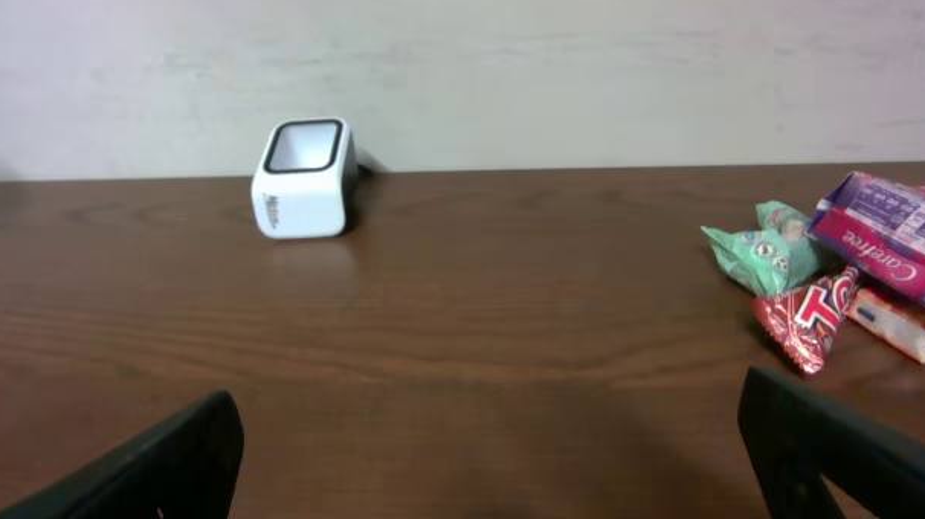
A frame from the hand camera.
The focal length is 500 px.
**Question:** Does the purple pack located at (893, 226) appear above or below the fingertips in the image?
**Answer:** Above.

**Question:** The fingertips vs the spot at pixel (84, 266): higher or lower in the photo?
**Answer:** Lower.

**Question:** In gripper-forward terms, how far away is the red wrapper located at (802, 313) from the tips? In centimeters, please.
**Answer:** 19.2 centimeters.

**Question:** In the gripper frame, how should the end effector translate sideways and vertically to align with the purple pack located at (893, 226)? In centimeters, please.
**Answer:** 26.1 centimeters to the right, 4.8 centimeters down.

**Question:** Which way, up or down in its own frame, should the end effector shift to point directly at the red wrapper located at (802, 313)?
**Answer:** Down.

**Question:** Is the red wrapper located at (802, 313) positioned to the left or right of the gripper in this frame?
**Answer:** Right.

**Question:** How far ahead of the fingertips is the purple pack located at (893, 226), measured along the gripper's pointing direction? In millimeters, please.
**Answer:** 215 millimeters.

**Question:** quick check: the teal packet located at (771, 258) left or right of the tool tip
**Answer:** Right.

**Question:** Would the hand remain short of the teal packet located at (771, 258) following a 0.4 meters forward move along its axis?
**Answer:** No.

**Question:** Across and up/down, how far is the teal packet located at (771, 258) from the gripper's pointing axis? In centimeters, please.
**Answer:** 21.7 centimeters to the right, 9.2 centimeters down.

